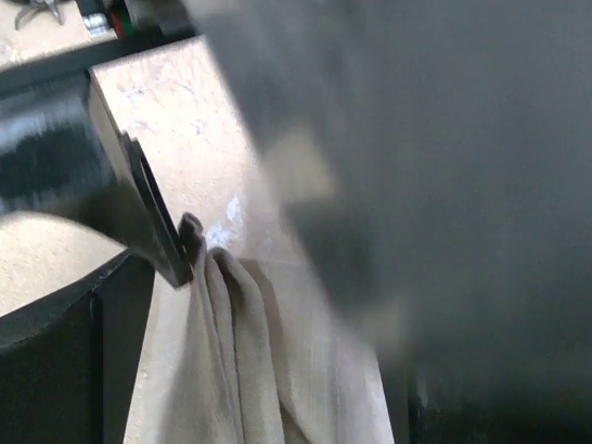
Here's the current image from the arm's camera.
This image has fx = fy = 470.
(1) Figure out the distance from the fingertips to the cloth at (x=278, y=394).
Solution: About 2.6 inches.
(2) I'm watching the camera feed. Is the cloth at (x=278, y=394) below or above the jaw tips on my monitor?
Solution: Below.
